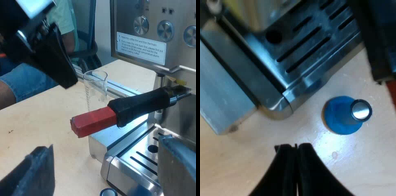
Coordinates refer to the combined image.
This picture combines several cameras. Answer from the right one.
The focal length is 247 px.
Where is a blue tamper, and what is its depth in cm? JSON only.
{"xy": [344, 116], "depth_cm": 28.0}
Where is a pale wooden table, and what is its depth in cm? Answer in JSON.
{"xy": [208, 163], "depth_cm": 31.0}
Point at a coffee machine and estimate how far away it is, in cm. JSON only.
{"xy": [278, 104], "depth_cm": 27.0}
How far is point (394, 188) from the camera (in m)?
0.32
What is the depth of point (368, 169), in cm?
32.1
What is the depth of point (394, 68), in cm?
12.2
